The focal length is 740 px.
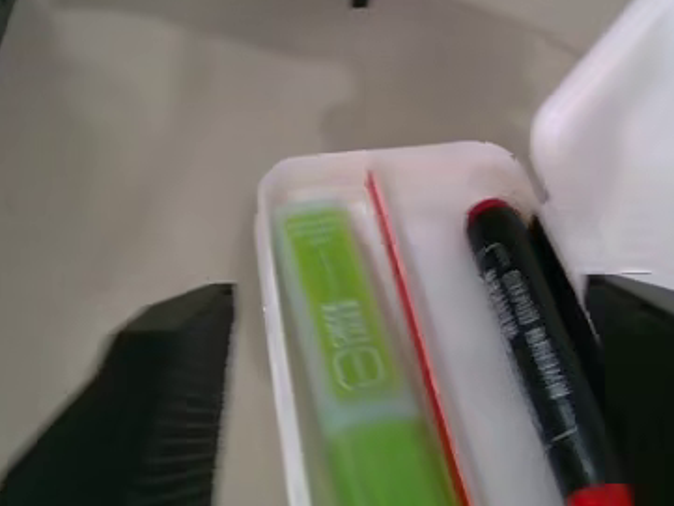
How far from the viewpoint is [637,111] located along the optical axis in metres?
0.208

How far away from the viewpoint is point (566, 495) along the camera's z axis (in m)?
0.177

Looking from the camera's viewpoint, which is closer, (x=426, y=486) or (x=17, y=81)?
(x=426, y=486)

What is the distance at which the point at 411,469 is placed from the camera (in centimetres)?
17.3

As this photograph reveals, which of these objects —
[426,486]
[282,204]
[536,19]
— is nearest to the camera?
[426,486]

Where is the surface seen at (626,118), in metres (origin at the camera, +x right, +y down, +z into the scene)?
(0.084, -0.039, 0.212)

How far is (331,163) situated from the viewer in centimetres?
23.7

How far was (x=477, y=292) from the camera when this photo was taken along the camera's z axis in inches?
8.87

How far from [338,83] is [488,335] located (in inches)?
4.89

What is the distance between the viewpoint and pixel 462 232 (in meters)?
0.238

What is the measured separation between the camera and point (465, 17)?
32.0 cm

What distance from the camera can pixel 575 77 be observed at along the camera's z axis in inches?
8.97

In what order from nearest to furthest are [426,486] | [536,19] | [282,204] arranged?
[426,486] → [282,204] → [536,19]

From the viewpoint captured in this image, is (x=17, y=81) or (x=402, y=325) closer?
(x=402, y=325)

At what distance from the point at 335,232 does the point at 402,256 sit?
0.086ft

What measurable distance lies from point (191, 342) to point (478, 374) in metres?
0.141

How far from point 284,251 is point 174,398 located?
0.462ft

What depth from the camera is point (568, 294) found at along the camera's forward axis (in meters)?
0.207

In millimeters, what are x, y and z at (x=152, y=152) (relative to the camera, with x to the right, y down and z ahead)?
(-65, -36, 262)

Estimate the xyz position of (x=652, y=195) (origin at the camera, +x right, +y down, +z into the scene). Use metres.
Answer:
(0.087, -0.016, 0.201)

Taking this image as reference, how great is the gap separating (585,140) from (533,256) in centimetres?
4.3

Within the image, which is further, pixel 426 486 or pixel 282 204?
pixel 282 204

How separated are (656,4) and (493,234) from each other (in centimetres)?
7.9
